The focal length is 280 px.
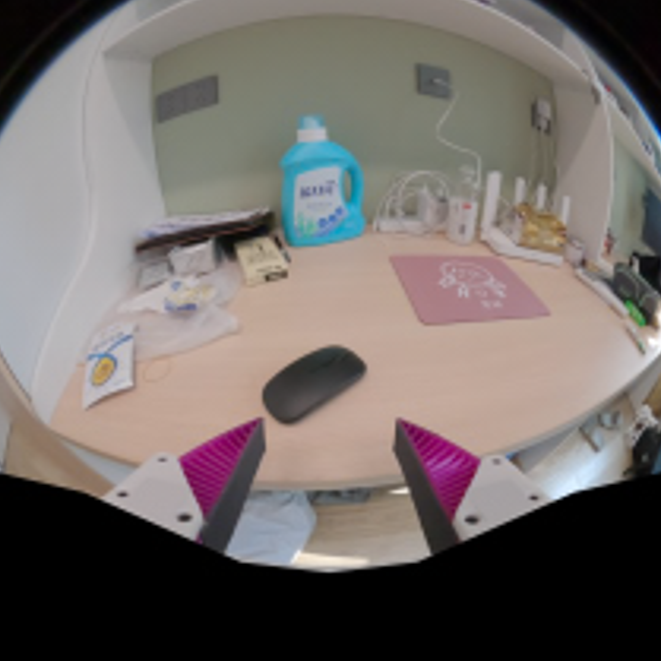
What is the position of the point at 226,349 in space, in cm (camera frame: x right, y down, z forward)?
(-13.1, 2.4, 33.2)

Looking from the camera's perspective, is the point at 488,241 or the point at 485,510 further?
the point at 488,241

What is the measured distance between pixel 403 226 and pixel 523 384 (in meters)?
0.458

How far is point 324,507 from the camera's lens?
33.02 inches

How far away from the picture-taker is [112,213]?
0.379 metres

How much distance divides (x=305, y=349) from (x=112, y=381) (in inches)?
10.32

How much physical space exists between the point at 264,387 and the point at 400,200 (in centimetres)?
57.1

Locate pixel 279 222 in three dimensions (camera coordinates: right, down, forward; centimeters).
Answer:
(-12.8, -27.0, 65.4)

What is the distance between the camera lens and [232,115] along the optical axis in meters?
0.463

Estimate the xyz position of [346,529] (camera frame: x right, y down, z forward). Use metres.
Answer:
(0.055, 0.690, 0.770)

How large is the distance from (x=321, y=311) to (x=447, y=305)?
188mm

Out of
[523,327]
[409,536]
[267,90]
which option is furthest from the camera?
[409,536]

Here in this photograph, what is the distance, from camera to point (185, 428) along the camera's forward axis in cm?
24.2

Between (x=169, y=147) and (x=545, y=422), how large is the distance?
89.1cm

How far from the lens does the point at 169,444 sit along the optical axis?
225 millimetres

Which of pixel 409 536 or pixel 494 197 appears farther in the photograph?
pixel 409 536

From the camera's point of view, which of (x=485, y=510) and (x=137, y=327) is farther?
(x=137, y=327)

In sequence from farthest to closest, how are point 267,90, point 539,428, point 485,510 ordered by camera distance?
1. point 267,90
2. point 539,428
3. point 485,510

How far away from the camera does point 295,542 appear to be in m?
0.626

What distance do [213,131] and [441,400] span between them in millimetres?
704

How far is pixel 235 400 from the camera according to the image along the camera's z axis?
27.2 cm

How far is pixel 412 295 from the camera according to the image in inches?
15.99

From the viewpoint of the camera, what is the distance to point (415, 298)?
40.1cm
